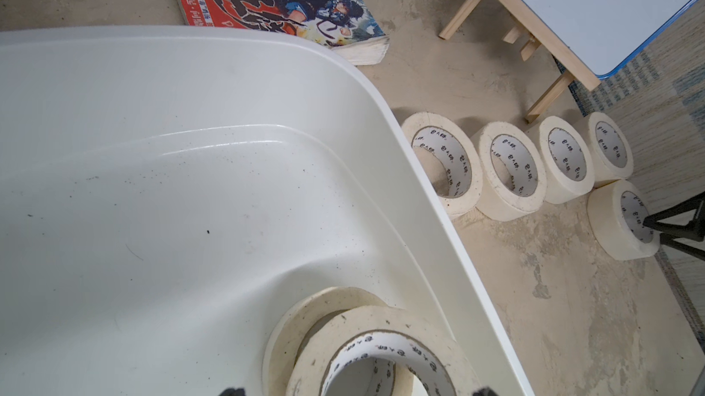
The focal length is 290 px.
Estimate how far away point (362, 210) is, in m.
0.279
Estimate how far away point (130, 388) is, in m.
0.184
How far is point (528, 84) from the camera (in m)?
0.477
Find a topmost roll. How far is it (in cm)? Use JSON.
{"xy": [612, 159], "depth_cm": 48.0}
